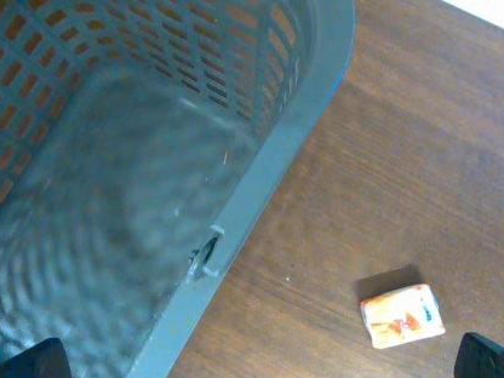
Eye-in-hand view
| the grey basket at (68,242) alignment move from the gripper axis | left by 22.1cm, down by 14.5cm |
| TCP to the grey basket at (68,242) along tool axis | 31.1cm |
